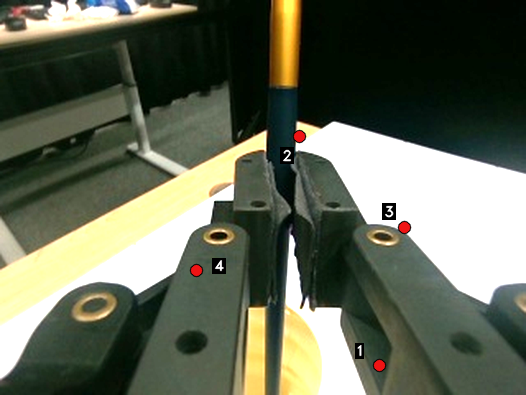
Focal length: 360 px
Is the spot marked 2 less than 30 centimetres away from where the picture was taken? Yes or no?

no

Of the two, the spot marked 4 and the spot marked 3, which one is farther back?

spot marked 3

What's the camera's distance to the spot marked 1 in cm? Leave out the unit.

7.1

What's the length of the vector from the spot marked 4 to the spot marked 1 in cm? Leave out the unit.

4.1

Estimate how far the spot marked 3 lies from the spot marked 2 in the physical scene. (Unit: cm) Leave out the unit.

28.9

